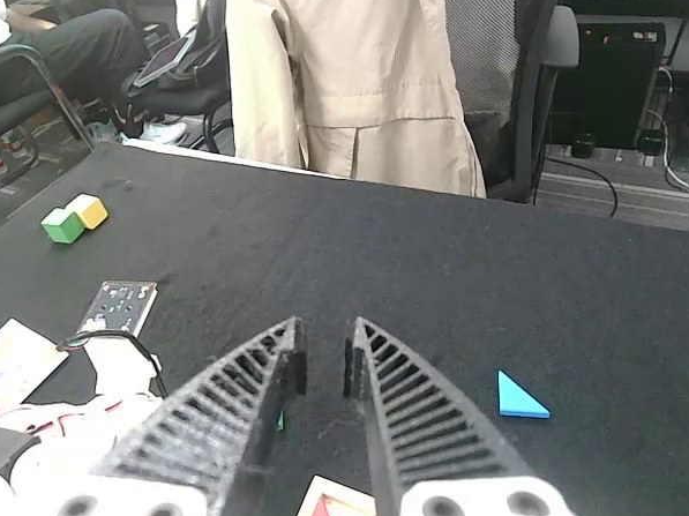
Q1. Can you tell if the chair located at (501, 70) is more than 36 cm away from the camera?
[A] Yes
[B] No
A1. A

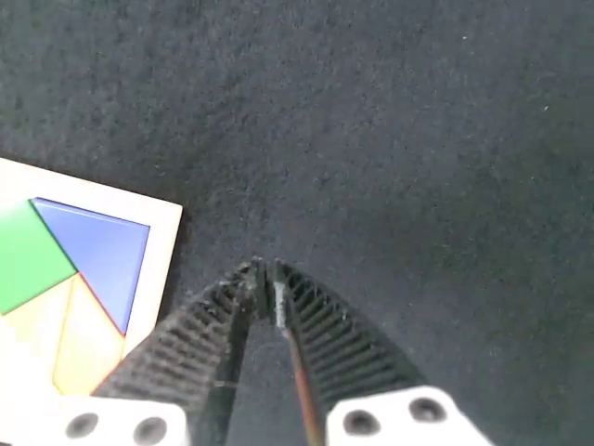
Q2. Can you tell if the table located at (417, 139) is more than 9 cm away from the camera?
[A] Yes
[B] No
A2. A

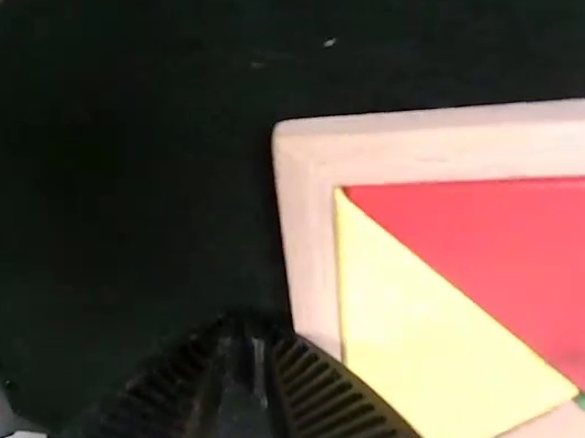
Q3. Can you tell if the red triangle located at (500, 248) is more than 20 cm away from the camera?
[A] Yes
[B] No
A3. B

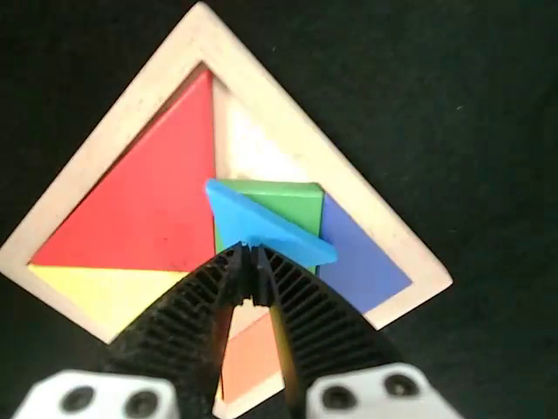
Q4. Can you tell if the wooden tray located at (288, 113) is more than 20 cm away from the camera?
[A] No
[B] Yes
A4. A

